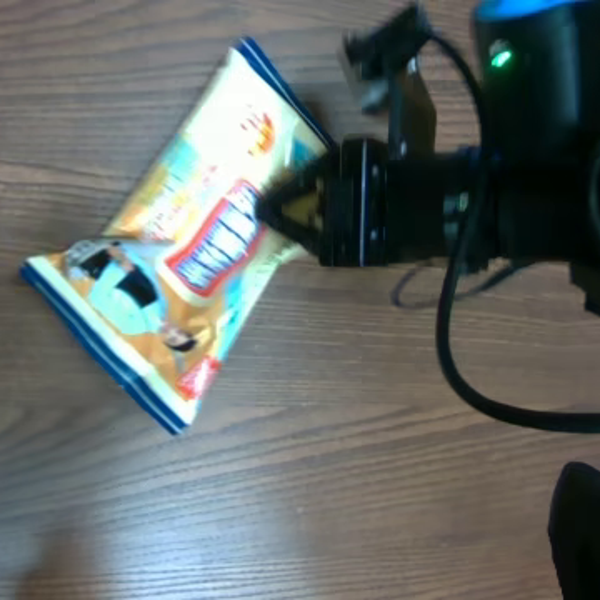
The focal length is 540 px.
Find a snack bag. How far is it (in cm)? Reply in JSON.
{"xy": [152, 289], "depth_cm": 34.4}
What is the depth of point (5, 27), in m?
0.34
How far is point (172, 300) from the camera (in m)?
0.35
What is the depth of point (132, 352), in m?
0.34
